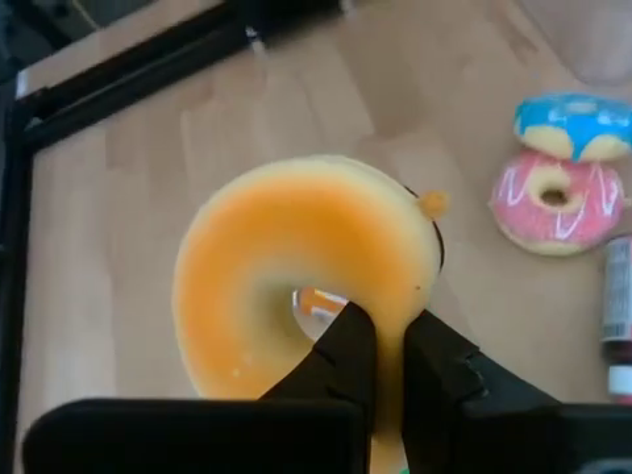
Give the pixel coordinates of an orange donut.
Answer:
[296,285]

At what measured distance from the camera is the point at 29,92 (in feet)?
1.93

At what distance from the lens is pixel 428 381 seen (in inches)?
2.70

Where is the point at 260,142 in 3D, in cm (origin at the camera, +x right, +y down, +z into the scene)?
(-5.4, -9.2, 42.4)

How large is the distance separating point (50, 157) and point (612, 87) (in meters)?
0.58

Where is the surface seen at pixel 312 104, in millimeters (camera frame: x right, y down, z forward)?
(-3, -130, 422)

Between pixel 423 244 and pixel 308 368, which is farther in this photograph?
pixel 423 244

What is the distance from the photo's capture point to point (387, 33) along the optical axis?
43.1 cm

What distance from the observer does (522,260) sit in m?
0.29

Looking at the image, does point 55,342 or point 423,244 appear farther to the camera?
point 55,342

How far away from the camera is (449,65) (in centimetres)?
38.8

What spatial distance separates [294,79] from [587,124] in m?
0.29

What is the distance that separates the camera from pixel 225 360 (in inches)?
4.93

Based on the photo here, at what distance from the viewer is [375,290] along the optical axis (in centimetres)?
9.2

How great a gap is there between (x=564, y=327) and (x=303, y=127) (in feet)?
0.92

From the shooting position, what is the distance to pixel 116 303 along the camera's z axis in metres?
0.40

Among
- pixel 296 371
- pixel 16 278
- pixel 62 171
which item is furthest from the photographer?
pixel 62 171

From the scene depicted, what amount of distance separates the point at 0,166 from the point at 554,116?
1.890 feet
